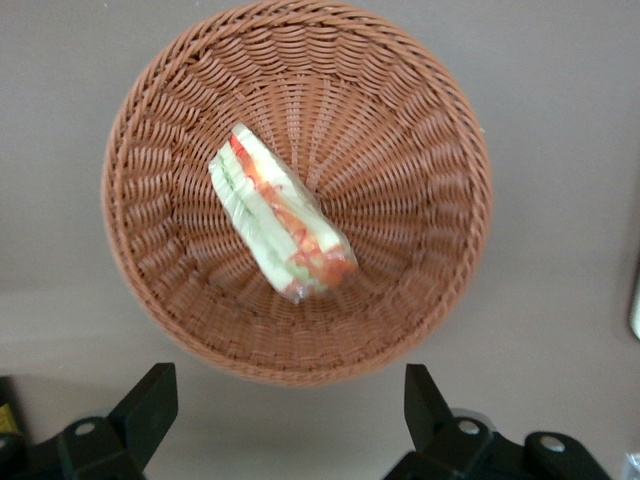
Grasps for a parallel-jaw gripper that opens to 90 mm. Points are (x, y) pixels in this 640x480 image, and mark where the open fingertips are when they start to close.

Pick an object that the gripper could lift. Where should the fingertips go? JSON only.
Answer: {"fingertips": [[255, 265], [318, 194]]}

